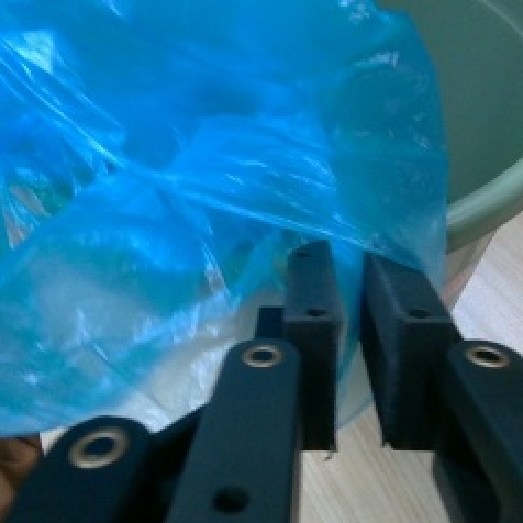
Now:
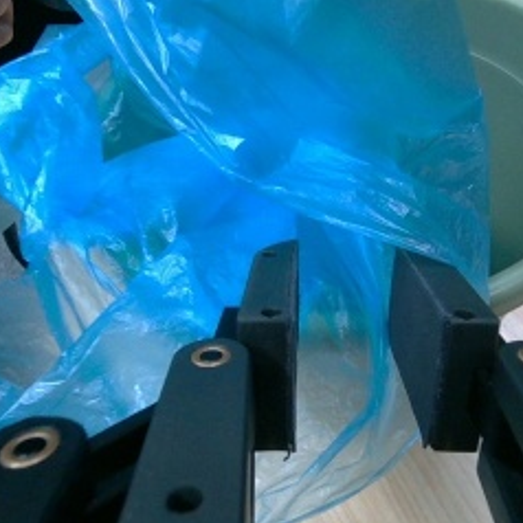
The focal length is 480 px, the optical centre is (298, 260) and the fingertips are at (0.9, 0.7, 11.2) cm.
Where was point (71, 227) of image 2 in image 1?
out of view
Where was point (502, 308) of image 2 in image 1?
[463, 240]
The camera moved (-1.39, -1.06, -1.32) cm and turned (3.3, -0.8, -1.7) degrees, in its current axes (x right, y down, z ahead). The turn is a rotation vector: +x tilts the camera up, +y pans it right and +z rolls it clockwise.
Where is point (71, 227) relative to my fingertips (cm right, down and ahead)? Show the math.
Same point in image 1: out of view, so can't triangulate
Estimated depth ≈ 15.3 cm
Right of the camera = (x - centre x) * depth / focal length = (71 - 298) * 15.3 / 480 = -7.2 cm
Down from the camera = (y - centre y) * depth / focal length = (227 - 260) * 15.3 / 480 = -1.1 cm
Offset = (right, down, depth) - fingertips = (-7.2, -1.1, 15.3) - (0.9, 0.7, 11.2) = (-8.1, -1.8, 4.1) cm
Would the fingertips close on that exact spot? no
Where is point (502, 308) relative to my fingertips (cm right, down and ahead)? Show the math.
Same point in image 1: (463, 240)
Lens distortion: small
Corrected for the turn = (463, 240) rotated by (-3.3, 0.8, 1.7) degrees = (471, 273)
Parallax in y = 273 - 308 = -35 px
Pixels from centre = 273 - 260 = 13 px
Depth = (focal length * move down - pixels from centre * move ahead) / parallax = (480 * (-1.06) - 13 * (-1.32)) / (-35) = (-508.8 - (-17.16)) / (-35) = -491.64 / (-35) = 14.0 cm
Right of the camera = (x - centre x) * depth / focal length = (502 - 298) * 14.0 / 480 = 6.0 cm
Down from the camera = (y - centre y) * depth / focal length = (308 - 260) * 14.0 / 480 = 1.4 cm
Offset = (right, down, depth) - fingertips = (6.0, 1.4, 14.0) - (0.9, 0.7, 11.2) = (5.1, 0.7, 2.8) cm
Would the fingertips close on that exact spot? no
